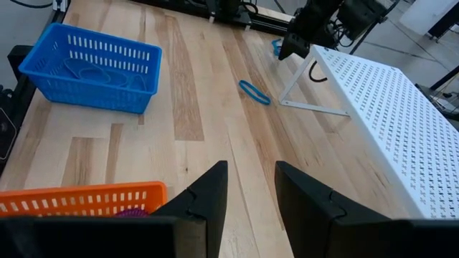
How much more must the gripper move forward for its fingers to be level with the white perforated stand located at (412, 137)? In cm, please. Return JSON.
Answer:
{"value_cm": 19.4}
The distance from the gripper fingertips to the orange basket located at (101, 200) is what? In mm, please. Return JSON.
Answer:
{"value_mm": 187}
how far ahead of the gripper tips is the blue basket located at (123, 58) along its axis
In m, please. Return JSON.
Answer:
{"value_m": 0.301}
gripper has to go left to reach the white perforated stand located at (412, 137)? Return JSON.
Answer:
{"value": false}
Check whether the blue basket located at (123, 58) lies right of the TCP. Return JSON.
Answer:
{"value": false}
